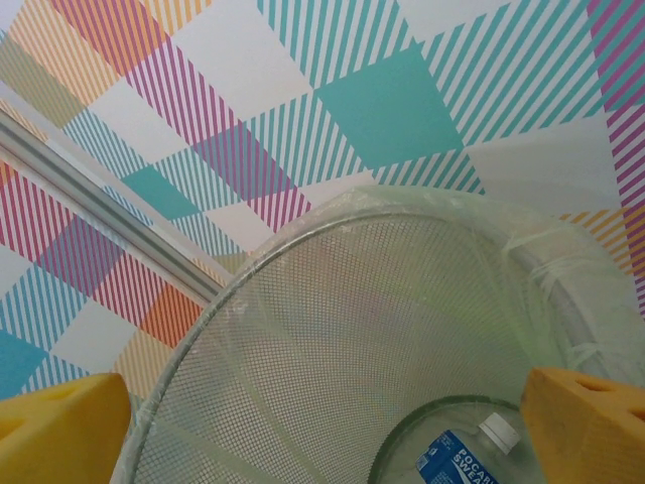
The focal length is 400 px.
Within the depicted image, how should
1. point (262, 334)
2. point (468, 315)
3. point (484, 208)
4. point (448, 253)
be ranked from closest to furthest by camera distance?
point (484, 208), point (448, 253), point (468, 315), point (262, 334)

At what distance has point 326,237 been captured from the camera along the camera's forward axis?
0.288 m

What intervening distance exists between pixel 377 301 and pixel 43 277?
1.561 ft

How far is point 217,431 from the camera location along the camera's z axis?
0.294 metres

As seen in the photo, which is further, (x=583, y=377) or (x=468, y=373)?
(x=468, y=373)

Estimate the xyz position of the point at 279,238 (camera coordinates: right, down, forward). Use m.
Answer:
(-0.029, -0.004, 0.300)

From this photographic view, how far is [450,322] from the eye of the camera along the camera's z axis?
315 millimetres

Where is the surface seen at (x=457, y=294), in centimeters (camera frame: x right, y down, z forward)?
(10.0, 3.7, 28.4)

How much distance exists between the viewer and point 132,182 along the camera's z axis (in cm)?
52.6

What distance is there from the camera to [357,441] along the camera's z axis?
39.6cm

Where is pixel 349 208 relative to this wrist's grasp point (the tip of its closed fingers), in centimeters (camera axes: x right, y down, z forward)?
(2.0, -5.9, 17.8)

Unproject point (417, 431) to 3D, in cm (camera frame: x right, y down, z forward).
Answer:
(10.6, 19.9, 41.8)

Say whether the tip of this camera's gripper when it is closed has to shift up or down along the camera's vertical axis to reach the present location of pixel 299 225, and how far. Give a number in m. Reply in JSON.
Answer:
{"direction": "up", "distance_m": 0.048}

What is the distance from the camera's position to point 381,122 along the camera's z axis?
0.310 metres

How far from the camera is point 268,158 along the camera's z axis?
1.287 ft

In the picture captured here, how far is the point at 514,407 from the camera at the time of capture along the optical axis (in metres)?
0.376

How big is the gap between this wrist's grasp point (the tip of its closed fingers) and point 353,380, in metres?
0.284

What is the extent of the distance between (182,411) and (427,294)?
19.8 centimetres

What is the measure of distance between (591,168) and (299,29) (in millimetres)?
226

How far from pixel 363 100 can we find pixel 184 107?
17.9 centimetres

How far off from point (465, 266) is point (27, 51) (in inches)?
17.87

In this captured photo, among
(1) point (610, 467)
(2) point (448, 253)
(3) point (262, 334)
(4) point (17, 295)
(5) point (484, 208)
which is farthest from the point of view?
(4) point (17, 295)

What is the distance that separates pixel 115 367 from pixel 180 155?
14.26 inches

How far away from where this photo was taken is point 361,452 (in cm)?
40.2

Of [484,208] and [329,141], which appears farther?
[329,141]

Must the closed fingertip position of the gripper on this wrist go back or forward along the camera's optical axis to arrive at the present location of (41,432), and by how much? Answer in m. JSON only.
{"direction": "back", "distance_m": 0.027}
